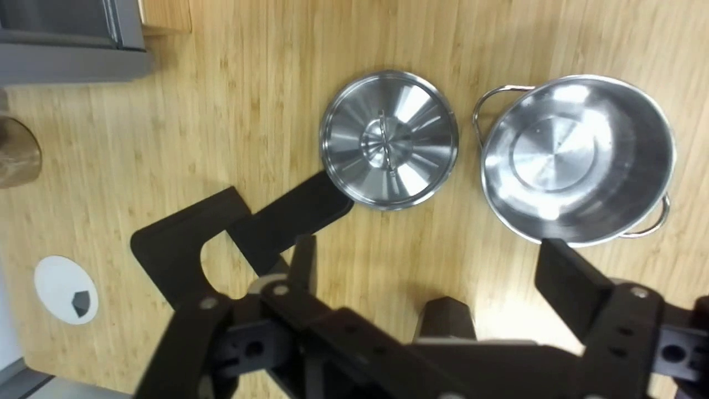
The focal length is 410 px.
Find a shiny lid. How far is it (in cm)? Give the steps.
Pixel: (407, 167)
Endpoints: (322, 119), (455, 159)
Size in the image = sqrt((455 - 322)**2 + (159 - 119)**2) = 139 px
Actual size ~ 12.2 cm
Depth = focal length * actual size / size in the image = 410 * 12.2 / 139 = 36.0 cm
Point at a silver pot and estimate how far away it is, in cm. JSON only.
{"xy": [553, 221], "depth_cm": 31.9}
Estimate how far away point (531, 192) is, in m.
0.330
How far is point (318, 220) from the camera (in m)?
0.396
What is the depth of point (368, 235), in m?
0.392
